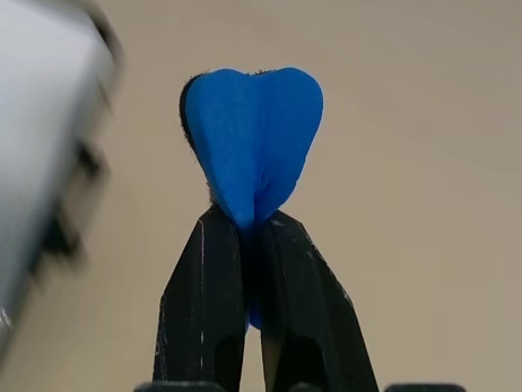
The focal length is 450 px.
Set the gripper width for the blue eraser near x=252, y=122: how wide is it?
2.9 cm
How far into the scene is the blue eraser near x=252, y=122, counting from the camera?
11.0 cm
